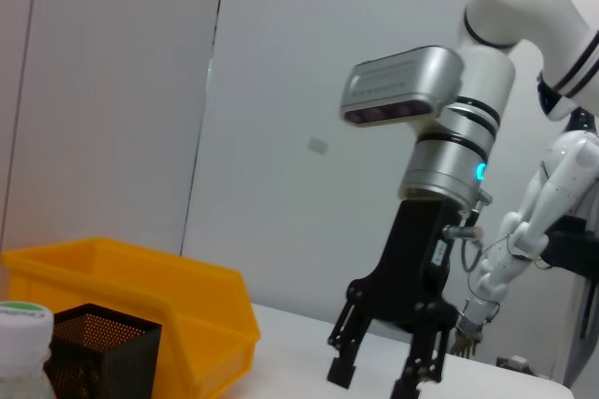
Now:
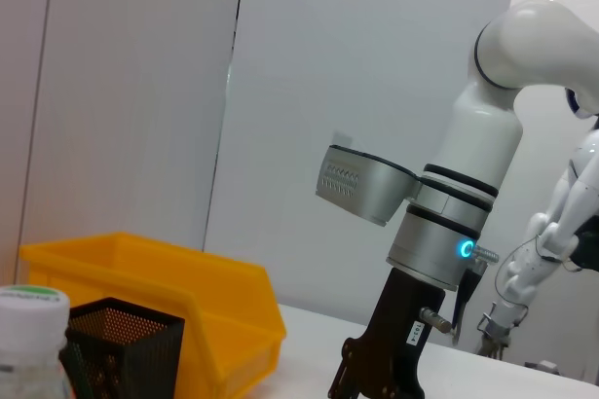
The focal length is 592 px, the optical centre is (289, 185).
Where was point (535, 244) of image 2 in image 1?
[507, 243]
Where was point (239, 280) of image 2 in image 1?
[215, 285]
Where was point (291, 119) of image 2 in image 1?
[268, 124]
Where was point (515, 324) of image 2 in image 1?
[488, 320]
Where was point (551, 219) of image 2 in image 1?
[523, 218]
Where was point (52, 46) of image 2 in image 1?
[32, 57]
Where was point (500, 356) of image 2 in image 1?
[473, 352]
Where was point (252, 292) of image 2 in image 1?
[228, 296]
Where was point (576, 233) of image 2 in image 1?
[546, 232]
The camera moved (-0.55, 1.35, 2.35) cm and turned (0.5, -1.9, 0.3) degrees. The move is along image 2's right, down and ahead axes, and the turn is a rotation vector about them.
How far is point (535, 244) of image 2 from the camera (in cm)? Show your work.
Match in image 1: (507, 243)
Lens distortion: small
Corrected for the turn = (507, 243) rotated by (-0.5, 1.9, -0.3) degrees = (530, 248)
Parallax in x = 530 - 535 = -5 px, too small to triangulate
Depth ≈ 195.4 cm
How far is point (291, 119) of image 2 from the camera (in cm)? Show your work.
Match in image 1: (268, 124)
Lens distortion: small
Corrected for the turn = (268, 124) rotated by (-0.5, 1.9, -0.3) degrees = (287, 129)
Parallax in y = 129 - 119 = 10 px
Pixels from centre = 129 - 185 = -56 px
Depth = (focal length · move down - pixels from centre · move ahead) / parallax = (592 · 1.35 - (-56) · 2.35) / 10 = (799.2 - (-131.6)) / 10 = 930.8 / 10 = 93.1 cm
